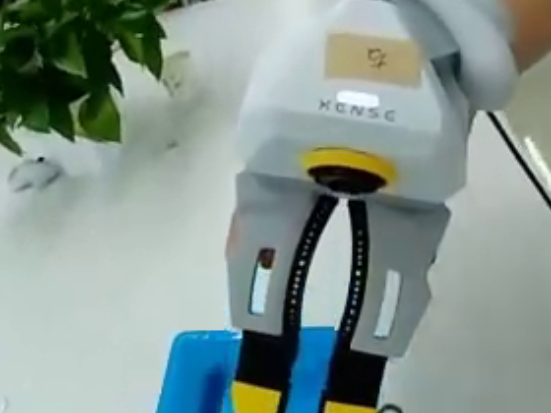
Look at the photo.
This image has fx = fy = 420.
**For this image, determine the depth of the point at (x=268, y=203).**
16.5 cm

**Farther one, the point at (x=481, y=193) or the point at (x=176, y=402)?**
the point at (x=481, y=193)

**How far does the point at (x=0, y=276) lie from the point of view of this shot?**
48.9 cm

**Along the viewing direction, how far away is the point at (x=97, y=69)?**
49.2 cm

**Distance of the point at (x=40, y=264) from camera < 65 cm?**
yep

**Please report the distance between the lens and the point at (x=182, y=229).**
46.5 cm

